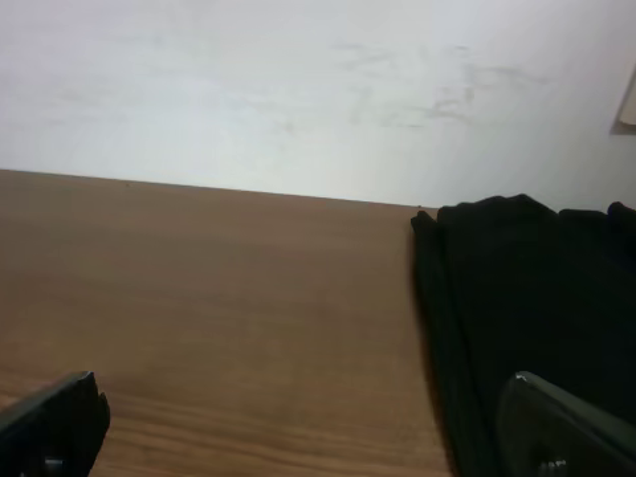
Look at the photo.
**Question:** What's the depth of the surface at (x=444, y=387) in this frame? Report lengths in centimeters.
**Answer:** The surface at (x=444, y=387) lies at roughly 32.1 cm from the camera.

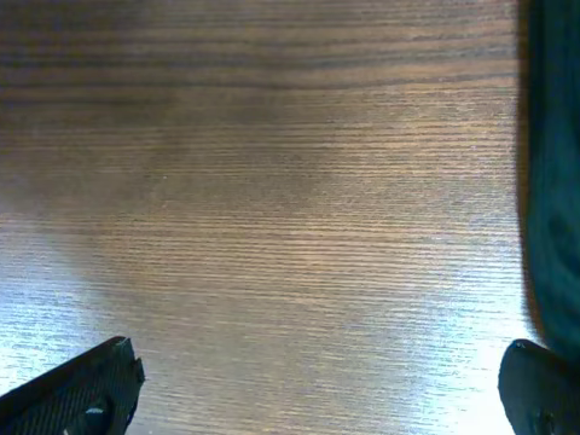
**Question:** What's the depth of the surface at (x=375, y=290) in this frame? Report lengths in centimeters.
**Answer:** The surface at (x=375, y=290) lies at roughly 18.7 cm from the camera.

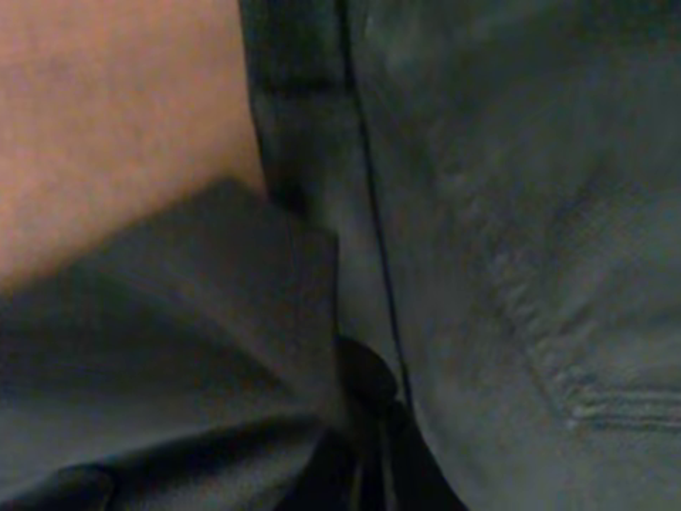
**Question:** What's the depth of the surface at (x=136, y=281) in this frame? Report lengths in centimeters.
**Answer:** The surface at (x=136, y=281) lies at roughly 16.5 cm from the camera.

